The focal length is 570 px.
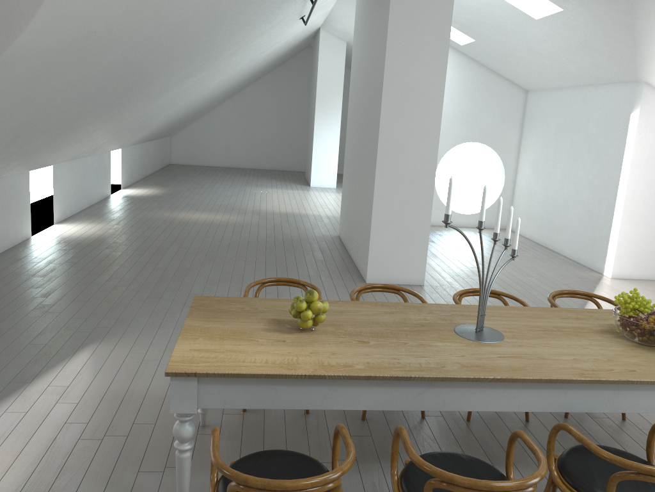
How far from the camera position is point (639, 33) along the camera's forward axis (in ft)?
19.9

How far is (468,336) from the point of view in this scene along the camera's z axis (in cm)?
300

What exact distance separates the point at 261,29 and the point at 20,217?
14.2ft

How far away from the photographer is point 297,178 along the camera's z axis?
17.2 meters

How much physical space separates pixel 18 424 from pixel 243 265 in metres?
3.90

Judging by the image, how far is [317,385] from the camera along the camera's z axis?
2.50m

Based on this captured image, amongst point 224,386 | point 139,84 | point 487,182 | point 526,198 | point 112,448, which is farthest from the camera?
point 487,182

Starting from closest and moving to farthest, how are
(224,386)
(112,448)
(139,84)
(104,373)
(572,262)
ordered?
(224,386) < (112,448) < (104,373) < (139,84) < (572,262)

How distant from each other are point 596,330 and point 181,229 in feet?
22.7

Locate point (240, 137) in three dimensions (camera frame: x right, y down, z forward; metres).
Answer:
(-2.92, -3.06, 18.96)

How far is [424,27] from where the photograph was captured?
6191 millimetres

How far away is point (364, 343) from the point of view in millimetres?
2822

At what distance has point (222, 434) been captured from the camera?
3.38m

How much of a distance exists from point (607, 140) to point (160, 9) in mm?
6373

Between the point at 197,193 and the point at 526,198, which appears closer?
the point at 526,198

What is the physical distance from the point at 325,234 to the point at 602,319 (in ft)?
20.0

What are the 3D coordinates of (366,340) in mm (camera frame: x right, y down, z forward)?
(196, 563, 2865)

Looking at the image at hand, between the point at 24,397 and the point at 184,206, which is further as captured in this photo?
the point at 184,206

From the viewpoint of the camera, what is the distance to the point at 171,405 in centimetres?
243

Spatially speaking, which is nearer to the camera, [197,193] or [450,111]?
[450,111]

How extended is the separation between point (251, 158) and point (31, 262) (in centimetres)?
1290

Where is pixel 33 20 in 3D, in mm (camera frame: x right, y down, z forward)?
(-1577, -1118, 3042)

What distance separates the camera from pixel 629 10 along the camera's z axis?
569 cm
